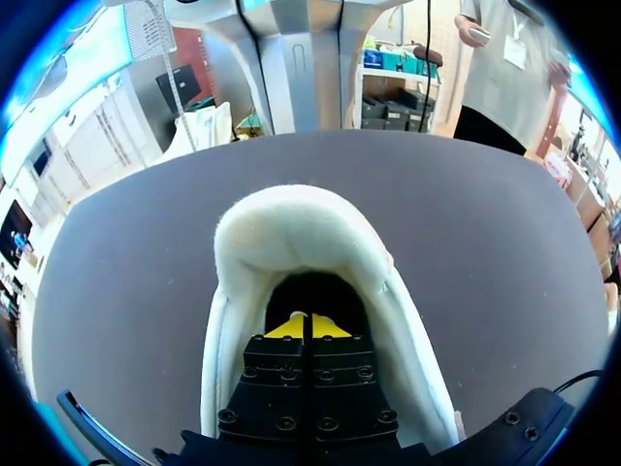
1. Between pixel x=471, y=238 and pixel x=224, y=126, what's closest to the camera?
pixel x=471, y=238
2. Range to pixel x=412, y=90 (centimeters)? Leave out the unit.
141.8
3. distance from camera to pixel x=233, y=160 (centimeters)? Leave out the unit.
28.3
